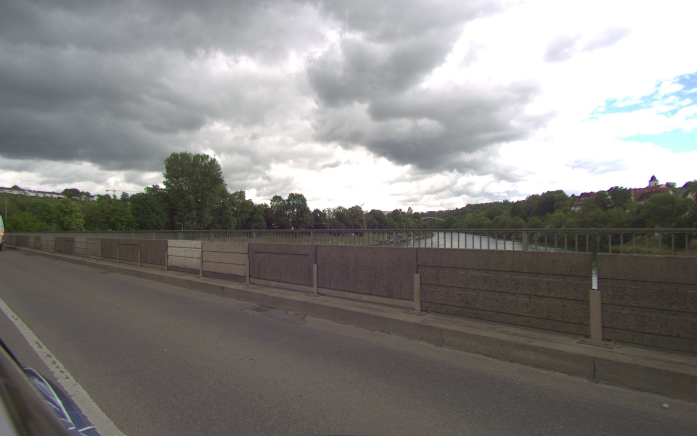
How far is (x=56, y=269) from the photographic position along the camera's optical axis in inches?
545

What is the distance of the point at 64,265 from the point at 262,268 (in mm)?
13050

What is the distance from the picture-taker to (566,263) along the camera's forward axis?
3988 mm

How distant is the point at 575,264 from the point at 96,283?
1140cm

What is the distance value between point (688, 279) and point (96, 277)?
13803 mm

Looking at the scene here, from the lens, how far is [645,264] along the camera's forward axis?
3.53 metres

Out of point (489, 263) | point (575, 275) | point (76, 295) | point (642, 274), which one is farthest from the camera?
point (76, 295)

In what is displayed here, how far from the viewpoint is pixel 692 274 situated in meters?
3.30

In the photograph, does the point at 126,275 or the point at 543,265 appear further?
the point at 126,275

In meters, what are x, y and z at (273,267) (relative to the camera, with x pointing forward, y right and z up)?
(7.35, -1.41, -1.00)

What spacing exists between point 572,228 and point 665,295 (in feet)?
6.42

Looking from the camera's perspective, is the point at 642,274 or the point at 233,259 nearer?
the point at 642,274

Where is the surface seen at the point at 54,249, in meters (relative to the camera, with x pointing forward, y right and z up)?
(20.47, -16.28, -1.77)

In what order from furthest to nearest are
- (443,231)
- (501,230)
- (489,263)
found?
(443,231) > (501,230) > (489,263)

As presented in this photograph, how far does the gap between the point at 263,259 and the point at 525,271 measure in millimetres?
5033

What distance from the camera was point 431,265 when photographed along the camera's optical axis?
4.99 m

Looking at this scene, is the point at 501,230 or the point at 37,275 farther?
the point at 37,275

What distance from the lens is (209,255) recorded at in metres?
9.05

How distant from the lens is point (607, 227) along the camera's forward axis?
194 inches

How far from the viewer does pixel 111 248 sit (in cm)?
1397

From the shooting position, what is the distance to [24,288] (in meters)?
9.21

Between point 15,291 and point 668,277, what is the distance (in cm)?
1236

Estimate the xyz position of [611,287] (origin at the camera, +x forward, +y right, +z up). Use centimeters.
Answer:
(369, 274, -70)
